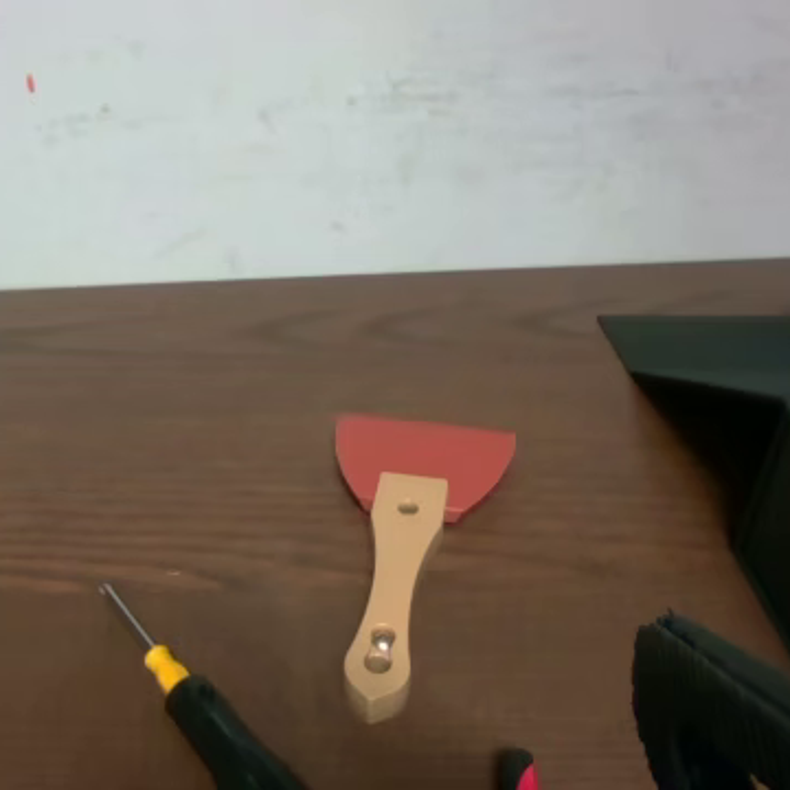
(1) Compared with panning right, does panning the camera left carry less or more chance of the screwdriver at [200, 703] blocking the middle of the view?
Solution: more
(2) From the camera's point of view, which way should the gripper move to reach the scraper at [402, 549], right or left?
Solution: right
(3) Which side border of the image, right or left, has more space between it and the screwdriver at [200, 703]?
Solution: right
